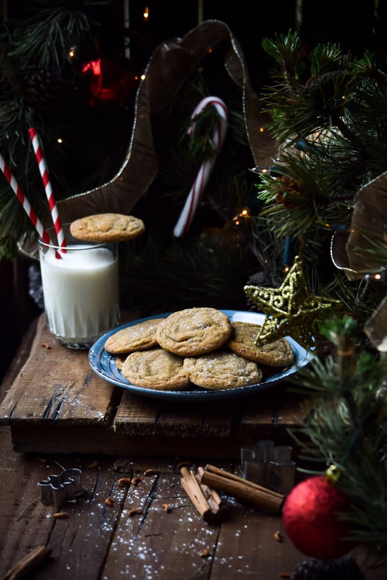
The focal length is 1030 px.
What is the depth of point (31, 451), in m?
0.94
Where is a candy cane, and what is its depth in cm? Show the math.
Pixel: (205, 165)
Opposite edges: (183, 234), (219, 99)
Span in pixels = sqrt((219 - 183)**2 + (234 - 99)**2) = 140 px
Actual span ~ 15.4 cm
Depth = focal length * actual span / span in pixels = 1030 * 15.4 / 140 = 113.3 cm
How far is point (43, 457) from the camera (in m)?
0.94
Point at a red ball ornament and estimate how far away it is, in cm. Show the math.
Pixel: (317, 519)
Opposite edges: (305, 480), (328, 559)
Span in pixels = sqrt((328 - 305)**2 + (559 - 480)**2) = 82 px
Actual span ~ 6.1 cm
Depth = focal length * actual span / span in pixels = 1030 * 6.1 / 82 = 76.6 cm
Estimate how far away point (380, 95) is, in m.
0.88
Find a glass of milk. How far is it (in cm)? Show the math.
Pixel: (80, 289)
Opposite edges: (69, 224), (84, 347)
Span in pixels = sqrt((84 - 69)**2 + (347 - 224)**2) = 124 px
Actual span ~ 12.9 cm
Depth = focal length * actual span / span in pixels = 1030 * 12.9 / 124 = 107.2 cm
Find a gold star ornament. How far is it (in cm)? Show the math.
Pixel: (291, 309)
Opposite edges: (247, 296), (338, 307)
Span in pixels = sqrt((338 - 247)**2 + (307 - 296)**2) = 92 px
Actual span ~ 7.9 cm
Depth = focal length * actual span / span in pixels = 1030 * 7.9 / 92 = 88.4 cm
